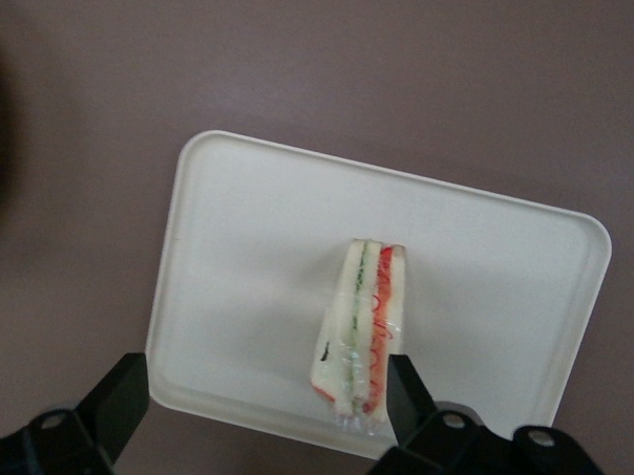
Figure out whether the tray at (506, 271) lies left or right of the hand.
Looks like right.
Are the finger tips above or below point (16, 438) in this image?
The finger tips appear above point (16, 438) in the image.
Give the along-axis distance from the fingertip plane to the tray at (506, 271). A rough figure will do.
Around 19 centimetres forward.
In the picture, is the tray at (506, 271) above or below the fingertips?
The tray at (506, 271) appears above the fingertips in the picture.
